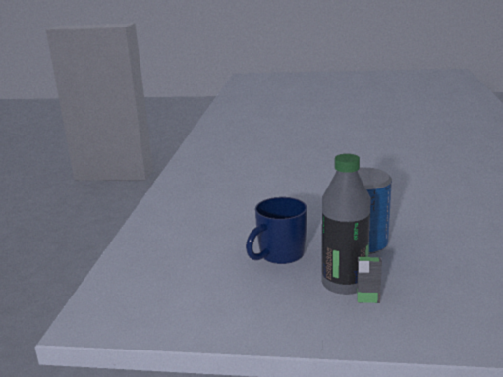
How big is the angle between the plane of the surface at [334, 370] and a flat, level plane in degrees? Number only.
90
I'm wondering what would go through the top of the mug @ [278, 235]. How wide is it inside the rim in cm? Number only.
7.0
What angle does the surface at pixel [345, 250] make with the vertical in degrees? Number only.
0
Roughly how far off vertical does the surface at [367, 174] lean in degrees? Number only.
90
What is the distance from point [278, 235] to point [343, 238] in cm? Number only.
11.4
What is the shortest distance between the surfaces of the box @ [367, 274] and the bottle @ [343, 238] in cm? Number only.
1.0
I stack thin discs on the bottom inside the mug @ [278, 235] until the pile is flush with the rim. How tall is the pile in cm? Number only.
7.2
